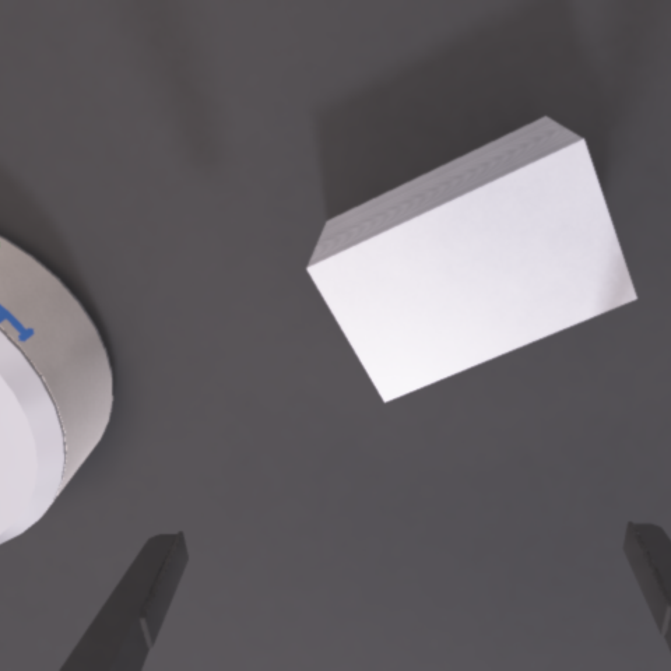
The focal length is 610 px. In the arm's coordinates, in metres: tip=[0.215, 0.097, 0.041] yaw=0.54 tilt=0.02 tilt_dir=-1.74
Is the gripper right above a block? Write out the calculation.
Block: at (473, 259)
Spot straight below the gripper: (407, 353)
Gap right in the picture ≈ 0.014 m
Gap up in the picture ≈ 0.039 m
Picture right, in the arm's axes = (cos(yaw), sin(yaw)) = (cos(0.54), sin(0.54)) = (0.858, 0.514)
Picture up, in the arm's axes = (-sin(yaw), cos(yaw)) = (-0.514, 0.858)
Move = gap right × picture right + gap up × picture up = 0.014 × (0.858, 0.514) + 0.039 × (-0.514, 0.858) = (-0.008, 0.041) m
Goal = tip + move = (0.215, 0.097) + (-0.008, 0.041) = (0.207, 0.138) m
Distance to move = √((-0.008)² + 0.041²) = 0.042 m
Lined up (within 0.02 m)? 0.042 ≥ 0.02, so no
